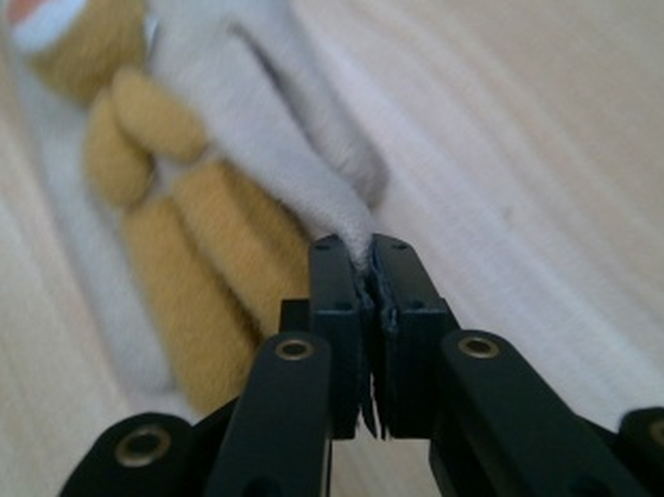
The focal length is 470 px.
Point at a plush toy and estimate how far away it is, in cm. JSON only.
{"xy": [183, 161], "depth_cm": 13.2}
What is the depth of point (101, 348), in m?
0.14
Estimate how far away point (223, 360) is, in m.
0.11
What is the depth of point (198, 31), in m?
0.15
